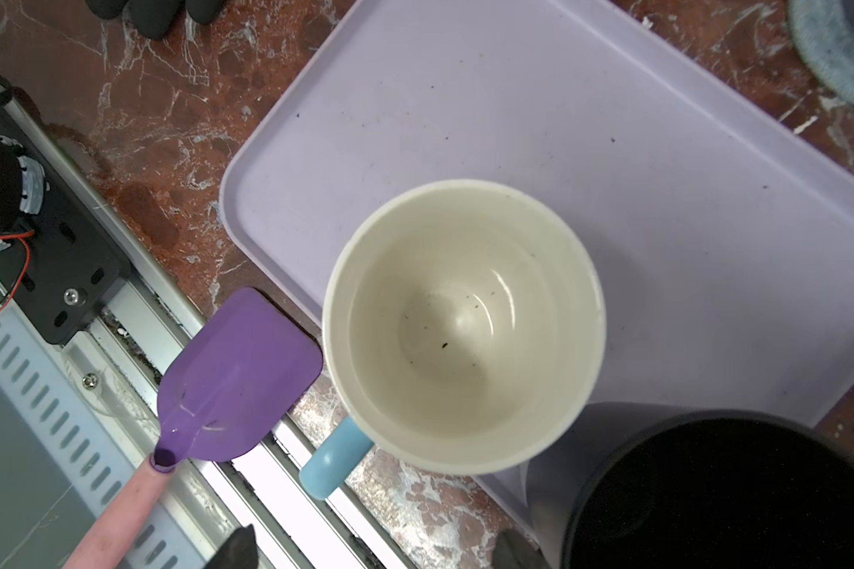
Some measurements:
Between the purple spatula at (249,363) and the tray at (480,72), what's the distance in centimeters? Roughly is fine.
20 cm
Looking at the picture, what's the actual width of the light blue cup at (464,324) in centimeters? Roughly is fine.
8 cm
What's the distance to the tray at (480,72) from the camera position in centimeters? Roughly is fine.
23 cm
